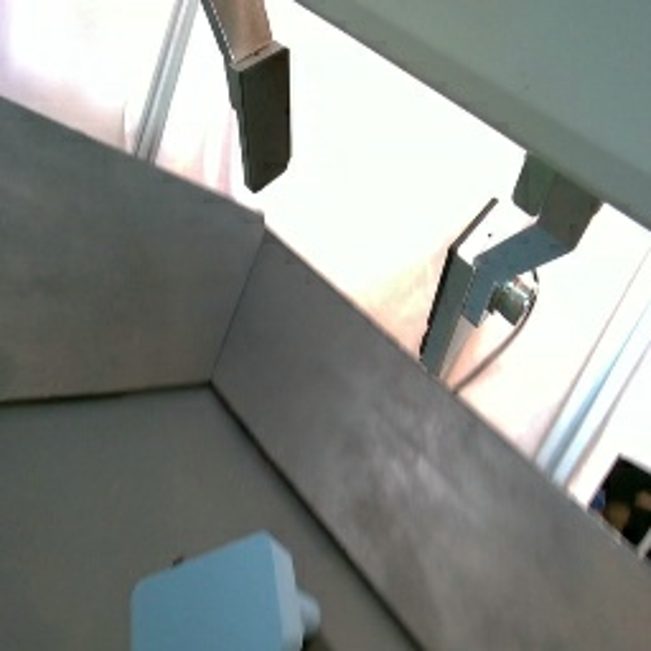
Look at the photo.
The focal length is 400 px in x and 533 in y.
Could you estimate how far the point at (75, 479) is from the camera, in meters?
About 0.320 m from the camera.
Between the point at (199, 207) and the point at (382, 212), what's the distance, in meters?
Around 0.300 m, point to point.
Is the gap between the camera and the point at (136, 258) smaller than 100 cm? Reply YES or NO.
YES.
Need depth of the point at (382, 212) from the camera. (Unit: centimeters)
66.9 cm, roughly.
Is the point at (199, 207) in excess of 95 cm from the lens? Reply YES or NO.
NO.
